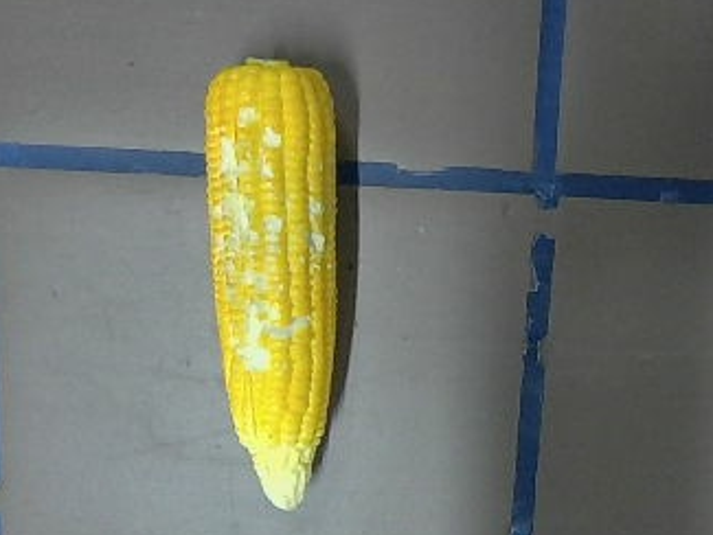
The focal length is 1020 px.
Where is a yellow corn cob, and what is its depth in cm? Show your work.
Position in the image: (270, 174)
Endpoints: (270, 62), (270, 501)
Size in pixels = 501 − 62 = 439 px
Physical size ≈ 17.9 cm
Distance from the camera = focal length × physical size / size in pixels = 1020 × 17.9 / 439 = 41.6 cm
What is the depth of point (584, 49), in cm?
41.8
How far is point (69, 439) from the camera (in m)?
0.451
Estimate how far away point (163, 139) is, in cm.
42.5
